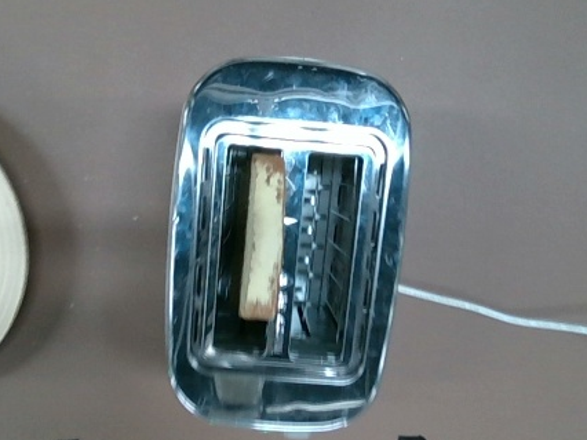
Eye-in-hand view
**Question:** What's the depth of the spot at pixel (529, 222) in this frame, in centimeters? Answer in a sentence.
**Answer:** The z-distance from the camera to the spot at pixel (529, 222) is 54.3 centimeters.

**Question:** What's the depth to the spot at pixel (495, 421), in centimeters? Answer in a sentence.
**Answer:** The distance from the camera to the spot at pixel (495, 421) is 56.1 centimeters.

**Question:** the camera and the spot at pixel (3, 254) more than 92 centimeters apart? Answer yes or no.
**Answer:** No.

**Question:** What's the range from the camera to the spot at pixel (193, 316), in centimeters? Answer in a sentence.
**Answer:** The depth of the spot at pixel (193, 316) is 35.4 centimeters.

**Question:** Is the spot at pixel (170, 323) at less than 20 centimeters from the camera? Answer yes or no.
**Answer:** No.

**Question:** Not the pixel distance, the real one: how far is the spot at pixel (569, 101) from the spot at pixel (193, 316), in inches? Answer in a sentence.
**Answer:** The straight-line distance between the spot at pixel (569, 101) and the spot at pixel (193, 316) is 16.6 inches.

